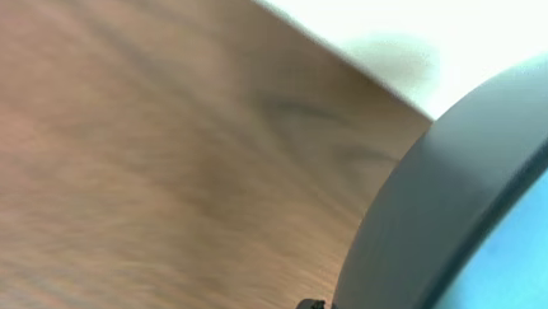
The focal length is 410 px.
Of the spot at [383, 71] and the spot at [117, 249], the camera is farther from the spot at [383, 71].
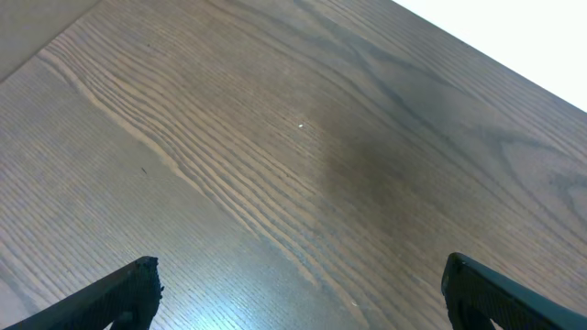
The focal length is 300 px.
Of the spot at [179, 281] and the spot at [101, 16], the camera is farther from the spot at [101, 16].
